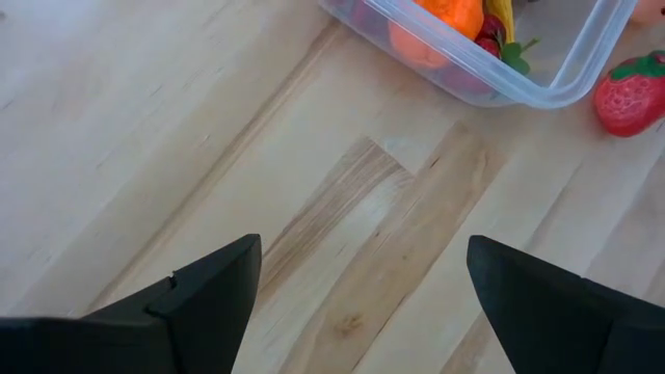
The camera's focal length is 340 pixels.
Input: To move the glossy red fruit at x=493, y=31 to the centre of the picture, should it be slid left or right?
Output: left
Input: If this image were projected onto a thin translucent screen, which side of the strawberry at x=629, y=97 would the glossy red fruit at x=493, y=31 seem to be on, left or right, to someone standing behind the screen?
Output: right
